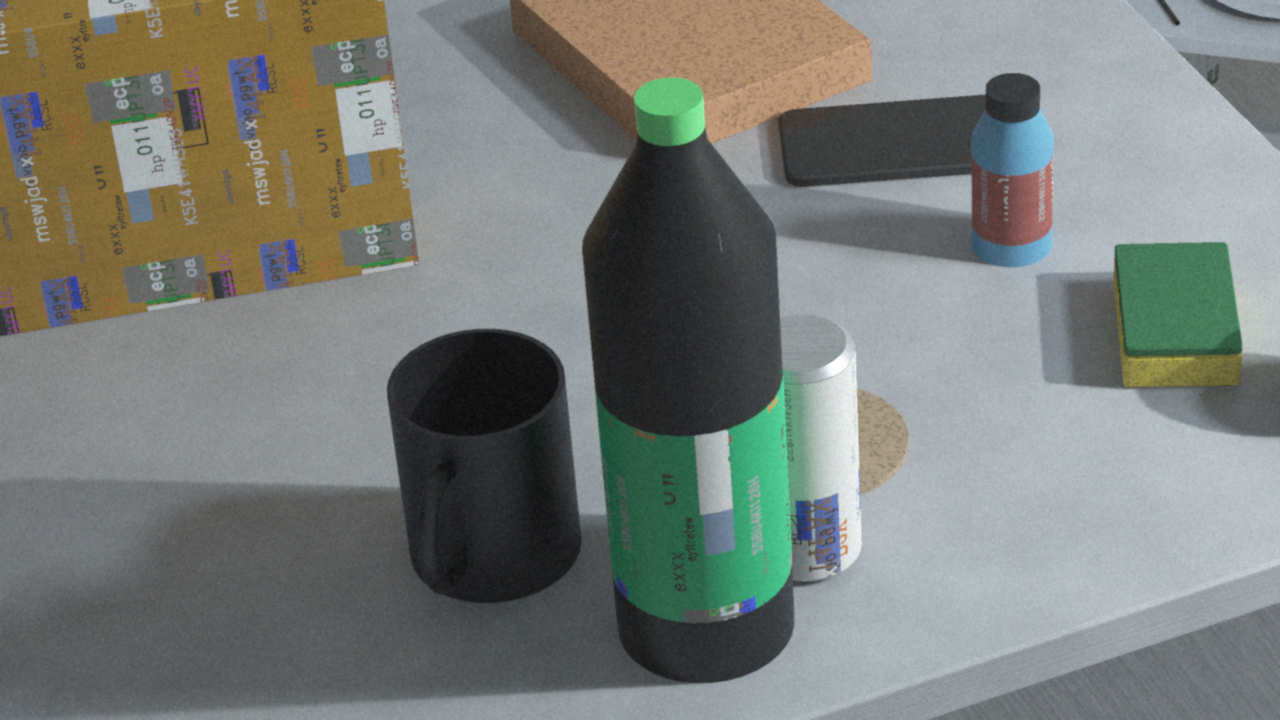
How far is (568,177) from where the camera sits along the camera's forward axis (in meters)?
1.923

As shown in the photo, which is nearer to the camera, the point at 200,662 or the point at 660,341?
the point at 660,341

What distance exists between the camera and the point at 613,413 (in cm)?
149.4

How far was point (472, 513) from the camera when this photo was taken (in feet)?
5.234

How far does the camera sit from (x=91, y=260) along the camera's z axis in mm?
1816

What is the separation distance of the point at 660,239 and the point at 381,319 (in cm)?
42.5

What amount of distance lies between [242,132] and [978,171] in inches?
15.99

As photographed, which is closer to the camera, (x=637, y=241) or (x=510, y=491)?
(x=637, y=241)

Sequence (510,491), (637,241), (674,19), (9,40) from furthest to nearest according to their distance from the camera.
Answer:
(674,19) → (9,40) → (510,491) → (637,241)

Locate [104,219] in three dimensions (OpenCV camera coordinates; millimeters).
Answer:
(-297, -78, 1801)

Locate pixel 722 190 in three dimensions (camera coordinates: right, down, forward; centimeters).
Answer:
(3.6, -7.5, 143.4)

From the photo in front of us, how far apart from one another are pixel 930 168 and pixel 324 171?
13.96 inches

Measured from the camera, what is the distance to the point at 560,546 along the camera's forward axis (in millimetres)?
1632

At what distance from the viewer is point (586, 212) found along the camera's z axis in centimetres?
189.3

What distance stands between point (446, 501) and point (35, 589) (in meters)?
0.230

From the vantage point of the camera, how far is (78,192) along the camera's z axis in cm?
178.7

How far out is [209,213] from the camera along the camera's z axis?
1813 millimetres
